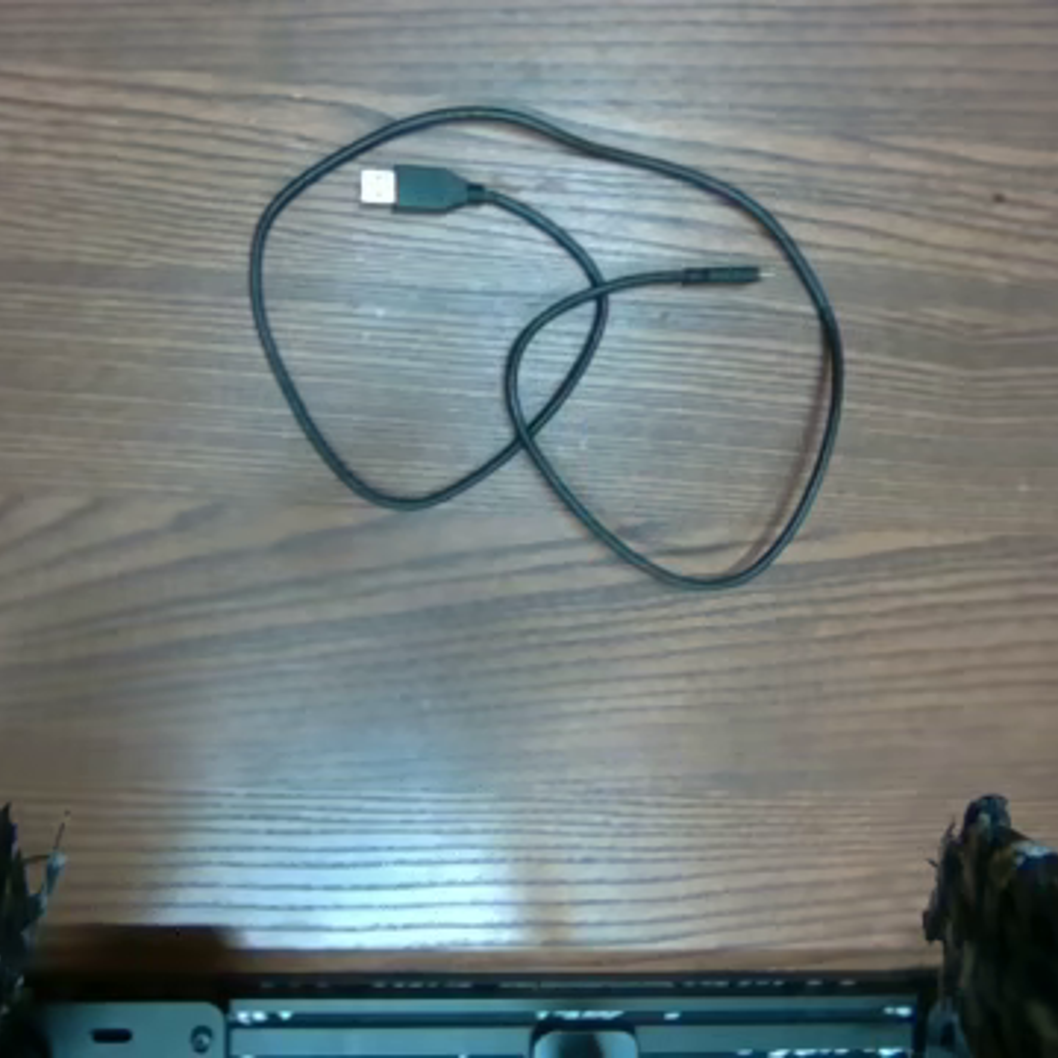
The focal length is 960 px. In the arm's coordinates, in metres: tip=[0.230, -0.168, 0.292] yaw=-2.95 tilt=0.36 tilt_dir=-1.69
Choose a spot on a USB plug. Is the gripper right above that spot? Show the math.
USB plug: at (418, 189)
Where the gripper would land: (409, 528)
Offset right in the picture: about 0.002 m
Offset up in the picture: about 0.133 m
Picture right, in the arm's axes = (cos(yaw), sin(yaw)) = (cos(-2.95), sin(-2.95)) = (-0.982, -0.190)
Picture up, in the arm's axes = (-sin(yaw), cos(yaw)) = (0.190, -0.982)
Move = offset right * picture right + offset up * picture up = 0.002 * (-0.982, -0.190) + 0.133 * (0.190, -0.982) = (0.023, -0.131) m
New position = tip + move = (0.230, -0.168) + (0.023, -0.131) = (0.253, -0.299) m
Length of the move = sqrt(0.023^2 + (-0.131)^2) = 0.133 m
Lined up (within 0.02 m)? 0.133 >= 0.02, so no
